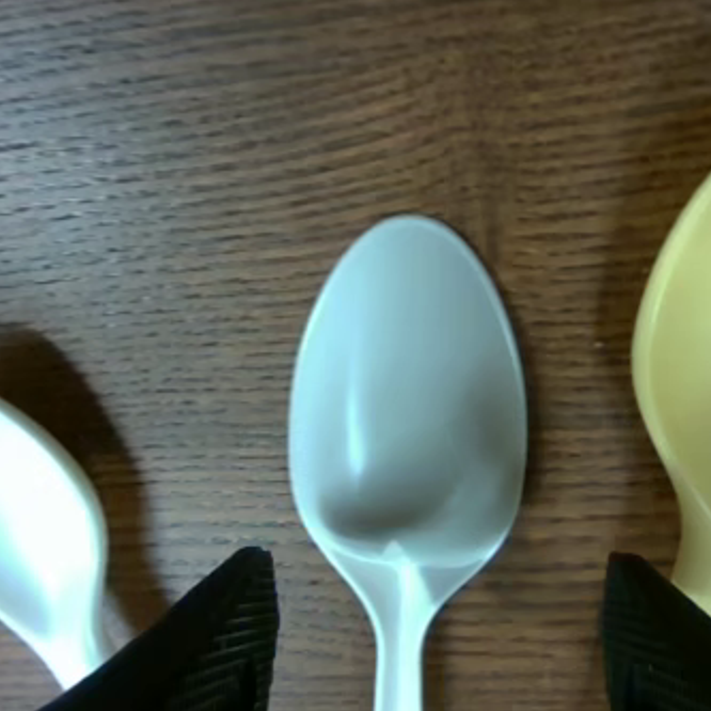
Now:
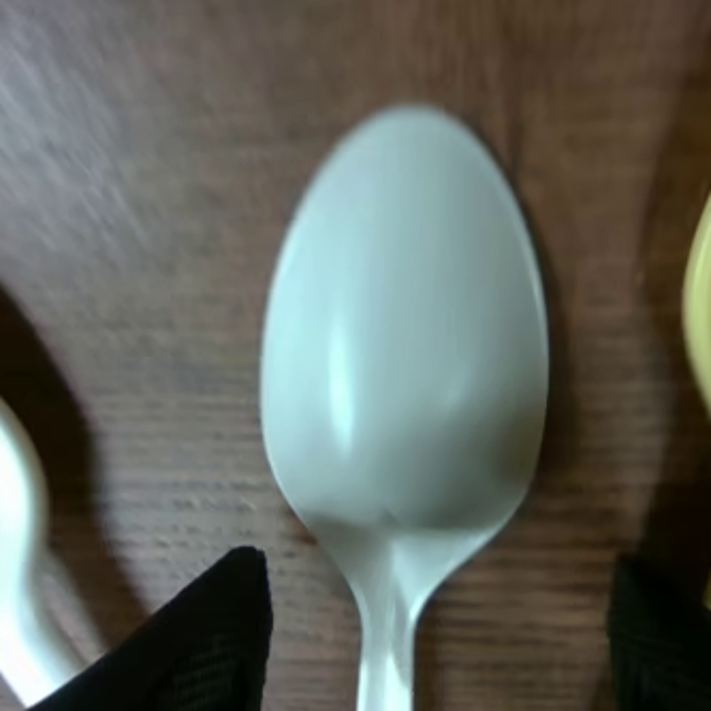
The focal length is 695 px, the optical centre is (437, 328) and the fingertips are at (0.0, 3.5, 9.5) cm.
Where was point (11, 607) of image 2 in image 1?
[78, 637]
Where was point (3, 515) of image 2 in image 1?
[71, 556]
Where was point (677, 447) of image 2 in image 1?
[639, 482]
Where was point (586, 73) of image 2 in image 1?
[547, 185]
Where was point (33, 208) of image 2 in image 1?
[98, 298]
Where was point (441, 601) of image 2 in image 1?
[444, 621]
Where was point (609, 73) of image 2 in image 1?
[565, 184]
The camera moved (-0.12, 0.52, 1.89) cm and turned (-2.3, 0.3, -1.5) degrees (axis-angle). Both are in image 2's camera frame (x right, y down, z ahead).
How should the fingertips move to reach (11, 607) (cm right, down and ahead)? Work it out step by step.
In image 1: (78, 637)
Lens distortion: small
Without the rotation = (78, 637) rotated by (2.3, -0.3, 1.5) degrees = (72, 596)
Disparity in x = 72 − 11 = 61 px
Pixels from centre = 72 − 437 = -365 px
Depth = (focal length × move right − pixels from centre × move ahead) / disparity = (695 × (-0.12) − (-365) × 1.89) / 61 = (-83.4 − (-689.85)) / 61 = 606.45 / 61 = 9.9 cm
Right of the camera = (x − centre x) × depth / focal length = (11 − 437) × 9.9 / 695 = -6.1 cm
Down from the camera = (y − centre y) × depth / focal length = (607 − 328) × 9.9 / 695 = 4.0 cm
From the fingertips = (right, down, depth) − fingertips = (-6.1, 4.0, 9.9) − (0.0, 3.5, 9.5) = (-6.1, 0.5, 0.4) cm
Would the fingertips close on that exact spot? no
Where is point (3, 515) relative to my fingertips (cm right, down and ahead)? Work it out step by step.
In image 1: (71, 556)
Lens distortion: small
Without the rotation = (71, 556) rotated by (2.3, -0.3, 1.5) degrees = (65, 517)
Disparity in x = 65 − 3 = 62 px
Pixels from centre = 65 − 437 = -372 px
Depth = (focal length × move right − pixels from centre × move ahead) / disparity = (695 × (-0.12) − (-372) × 1.89) / 62 = (-83.4 − (-703.08)) / 62 = 619.68 / 62 = 10.0 cm
Right of the camera = (x − centre x) × depth / focal length = (3 − 437) × 10.0 / 695 = -6.2 cm
Down from the camera = (y − centre y) × depth / focal length = (515 − 328) × 10.0 / 695 = 2.7 cm
From the fingertips = (right, down, depth) − fingertips = (-6.2, 2.7, 10.0) − (0.0, 3.5, 9.5) = (-6.2, -0.8, 0.5) cm
Would the fingertips close on that exact spot? no
